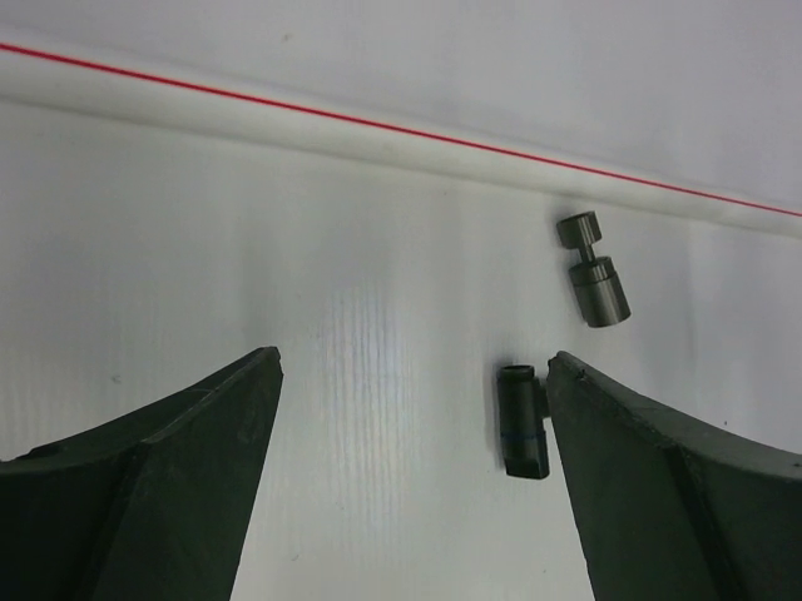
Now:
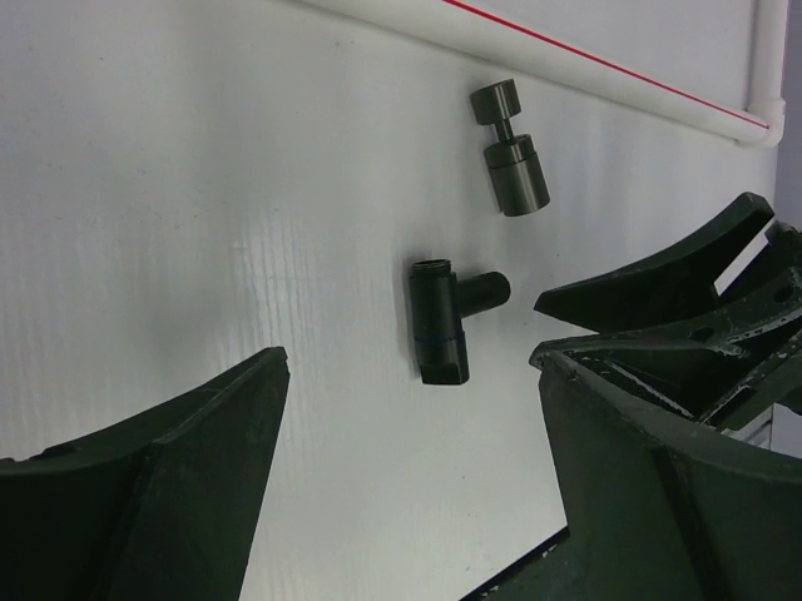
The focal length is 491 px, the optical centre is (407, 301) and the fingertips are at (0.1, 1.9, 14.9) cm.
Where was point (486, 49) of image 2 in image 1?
[573, 188]
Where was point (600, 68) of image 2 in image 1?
[689, 196]
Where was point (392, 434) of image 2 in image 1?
[477, 519]
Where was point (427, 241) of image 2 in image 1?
[515, 349]
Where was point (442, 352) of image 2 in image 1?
[525, 448]
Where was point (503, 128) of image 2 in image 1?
[586, 252]
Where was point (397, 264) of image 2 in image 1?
[487, 368]
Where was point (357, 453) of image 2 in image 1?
[445, 533]
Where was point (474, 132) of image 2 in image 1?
[560, 255]
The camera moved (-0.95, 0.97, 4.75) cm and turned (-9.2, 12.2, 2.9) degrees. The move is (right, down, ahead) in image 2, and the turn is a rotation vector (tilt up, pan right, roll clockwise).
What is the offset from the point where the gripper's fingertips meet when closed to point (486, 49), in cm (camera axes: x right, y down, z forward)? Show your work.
In image 1: (573, 188)
Lens distortion: small
Corrected for the turn = (573, 188) rotated by (9.2, -12.2, -2.9) degrees = (460, 103)
Disparity in y = 103 - 49 = 54 px
Pixels from centre = 103 - 301 = -198 px
Depth = (focal length · move down - pixels from centre · move ahead) / disparity = (491 · 0.97 - (-198) · 4.75) / 54 = (476.27 - (-940.5)) / 54 = 1416.77 / 54 = 26.2 cm
Right of the camera = (x - centre x) · depth / focal length = (486 - 407) · 26.2 / 491 = 4.2 cm
Down from the camera = (y - centre y) · depth / focal length = (49 - 301) · 26.2 / 491 = -13.4 cm
From the fingertips = (right, down, depth) - fingertips = (4.2, -13.4, 26.2) - (0.1, 1.9, 14.9) = (4.1, -15.3, 11.3) cm
Is that point where the fingertips would close? no
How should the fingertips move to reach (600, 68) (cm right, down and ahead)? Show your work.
In image 1: (689, 196)
Lens distortion: small
Corrected for the turn = (689, 196) rotated by (9.2, -12.2, -2.9) degrees = (566, 112)
Disparity in y = 112 - 68 = 44 px
Pixels from centre = 112 - 301 = -189 px
Depth = (focal length · move down - pixels from centre · move ahead) / disparity = (491 · 0.97 - (-189) · 4.75) / 44 = (476.27 - (-897.75)) / 44 = 1374.02 / 44 = 31.2 cm
Right of the camera ≈ 12.4 cm
Down from the camera ≈ -15.0 cm
From the fingertips = (right, down, depth) - fingertips = (12.4, -15.0, 31.2) - (0.1, 1.9, 14.9) = (12.3, -16.9, 16.3) cm
Is that point where the fingertips would close? no
